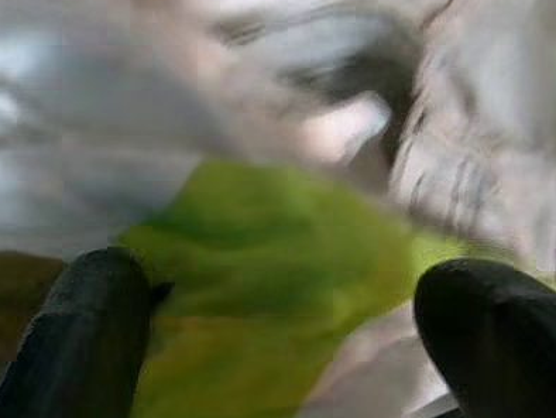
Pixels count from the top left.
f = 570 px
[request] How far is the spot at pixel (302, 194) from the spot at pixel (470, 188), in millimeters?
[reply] 100 millimeters
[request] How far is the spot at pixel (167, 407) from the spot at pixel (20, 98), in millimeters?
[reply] 65 millimeters
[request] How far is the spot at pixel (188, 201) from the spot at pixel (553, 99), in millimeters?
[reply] 170 millimeters
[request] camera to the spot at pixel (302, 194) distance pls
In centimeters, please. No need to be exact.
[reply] 11 centimeters
